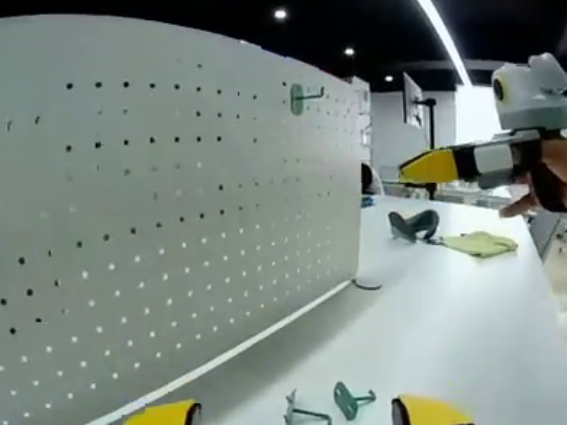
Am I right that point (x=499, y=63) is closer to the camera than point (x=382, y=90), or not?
yes
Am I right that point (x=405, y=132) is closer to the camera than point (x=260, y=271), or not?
no
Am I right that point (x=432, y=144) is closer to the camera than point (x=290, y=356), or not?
no
